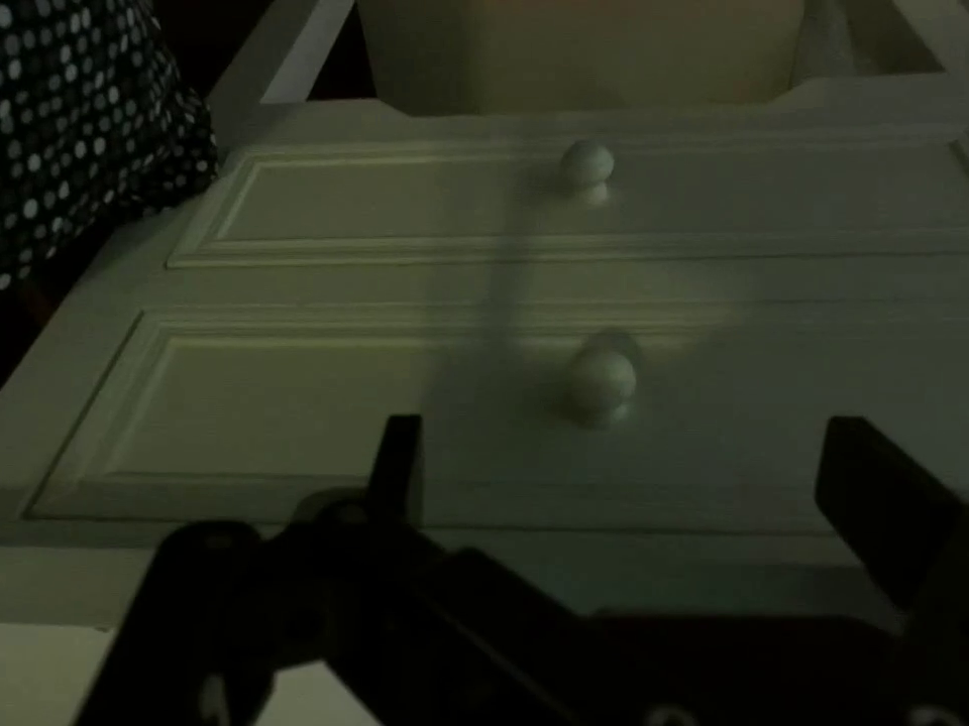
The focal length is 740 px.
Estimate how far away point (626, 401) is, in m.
0.20
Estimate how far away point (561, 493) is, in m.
0.18
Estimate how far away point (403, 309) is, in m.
0.24
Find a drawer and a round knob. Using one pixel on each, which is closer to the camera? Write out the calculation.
Drawer: at (229, 425), depth ~ 21.0 cm
Round knob: at (588, 159), depth ~ 26.2 cm
Comparison: 21.0 < 26.2
Closer to the camera: drawer
